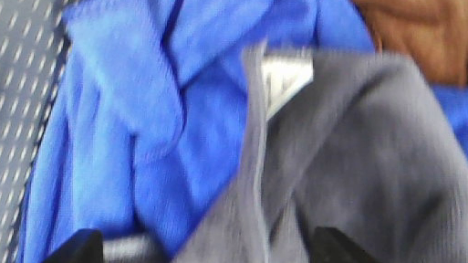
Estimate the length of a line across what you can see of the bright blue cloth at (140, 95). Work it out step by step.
Real size ≈ 9.8 cm
Endpoints: (64, 19), (226, 181)
Size in the image = √((226 - 64)² + (181 - 19)²) = 229 px
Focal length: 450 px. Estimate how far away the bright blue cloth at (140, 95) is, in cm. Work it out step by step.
Distance = focal length · real size / size in the image = 450 · 9.8 / 229 = 19.3 cm
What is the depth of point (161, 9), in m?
0.198
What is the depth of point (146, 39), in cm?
18.6
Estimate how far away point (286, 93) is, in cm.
19.1
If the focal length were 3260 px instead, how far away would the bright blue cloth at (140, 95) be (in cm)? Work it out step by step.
Distance = focal length · real size / size in the image = 3260 · 9.8 / 229 = 139.5 cm
